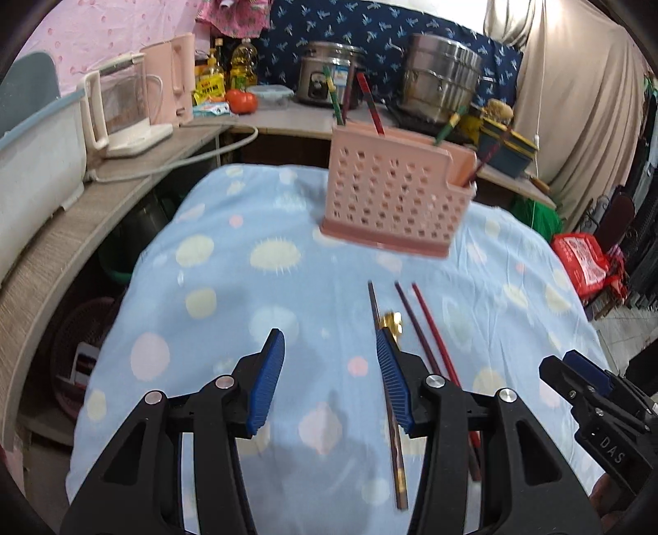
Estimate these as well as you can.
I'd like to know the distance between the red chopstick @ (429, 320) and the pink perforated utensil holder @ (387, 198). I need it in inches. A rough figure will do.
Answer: 6 inches
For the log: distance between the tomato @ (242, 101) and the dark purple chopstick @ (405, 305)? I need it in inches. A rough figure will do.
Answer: 29 inches
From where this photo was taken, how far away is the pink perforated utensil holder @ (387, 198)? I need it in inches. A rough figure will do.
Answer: 11 inches
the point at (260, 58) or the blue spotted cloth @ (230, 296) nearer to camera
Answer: the blue spotted cloth @ (230, 296)
